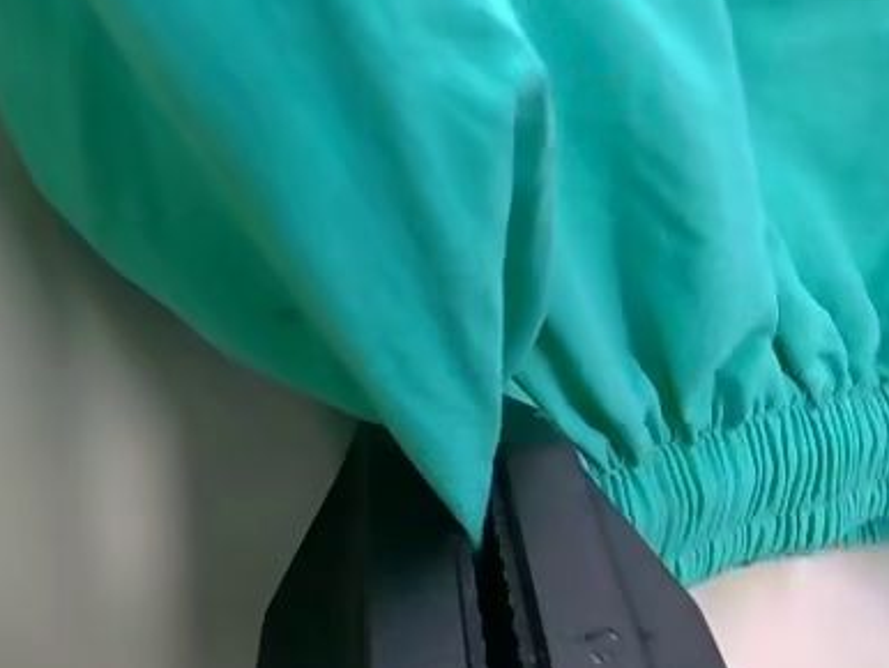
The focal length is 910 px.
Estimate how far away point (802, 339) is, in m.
0.120
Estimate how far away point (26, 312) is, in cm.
7.6
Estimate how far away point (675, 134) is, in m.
0.095
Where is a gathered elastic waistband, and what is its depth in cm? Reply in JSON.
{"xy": [825, 471], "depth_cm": 12.1}
